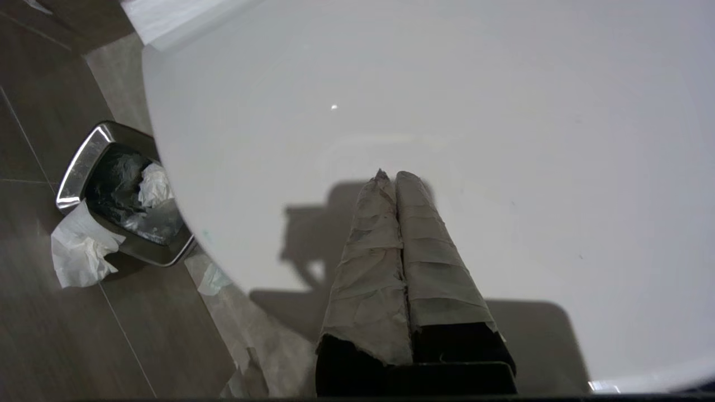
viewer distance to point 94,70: 85.3 centimetres.
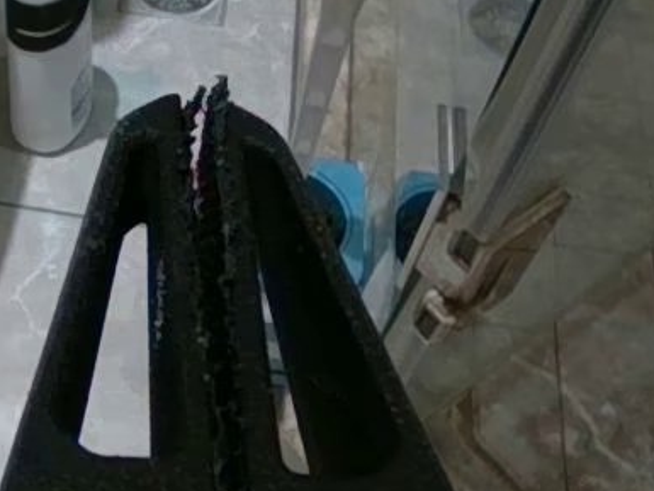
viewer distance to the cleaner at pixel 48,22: 72.8 centimetres.
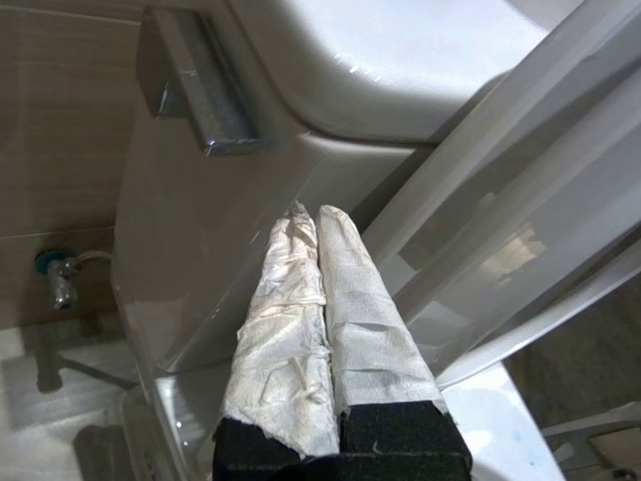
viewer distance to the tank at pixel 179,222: 29.8 centimetres.
